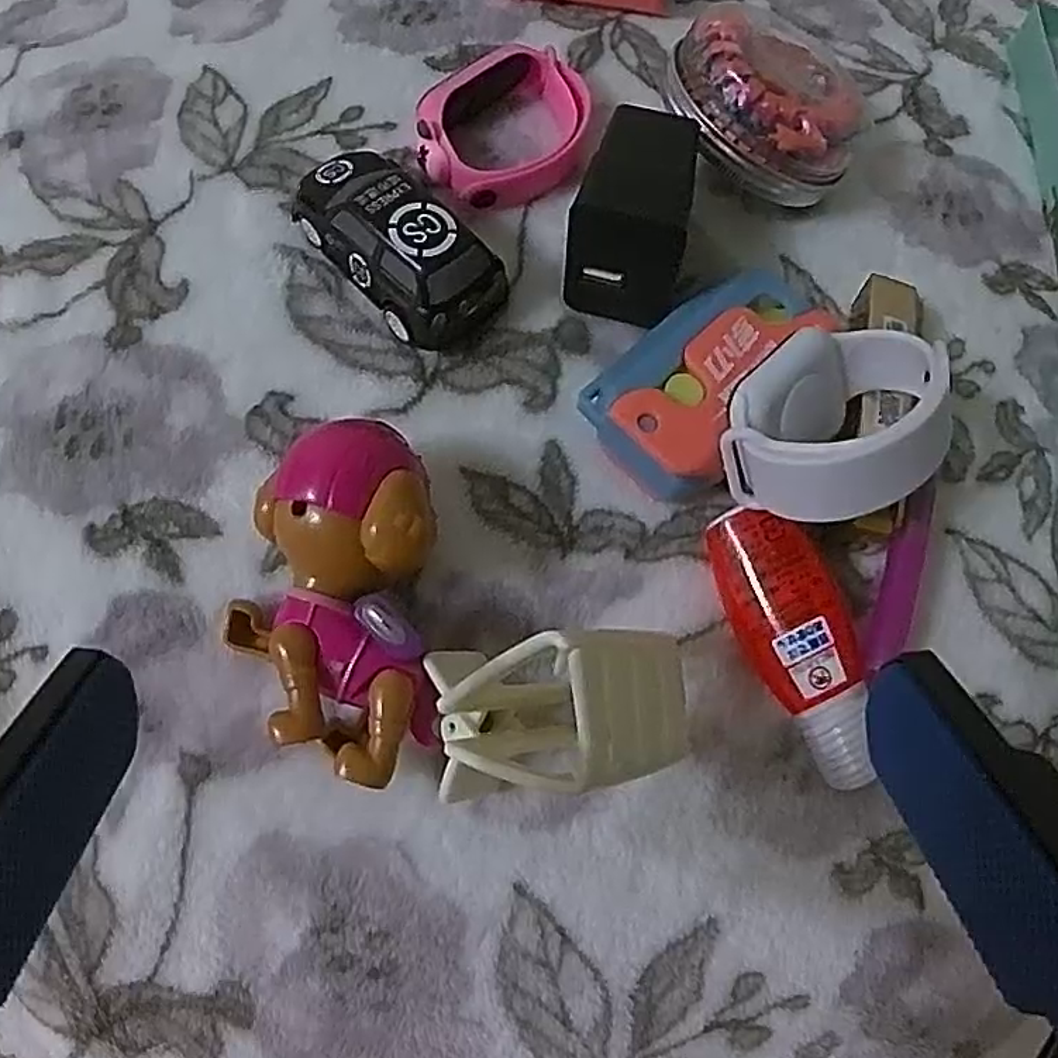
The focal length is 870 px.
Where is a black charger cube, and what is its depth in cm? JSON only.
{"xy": [637, 195], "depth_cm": 21.9}
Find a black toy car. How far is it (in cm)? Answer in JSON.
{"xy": [395, 240], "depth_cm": 22.6}
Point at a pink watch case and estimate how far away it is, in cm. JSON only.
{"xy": [503, 68], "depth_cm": 27.6}
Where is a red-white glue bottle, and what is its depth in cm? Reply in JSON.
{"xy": [778, 596], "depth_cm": 19.6}
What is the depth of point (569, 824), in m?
0.188
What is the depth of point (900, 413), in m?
0.217
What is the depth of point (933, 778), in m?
0.089
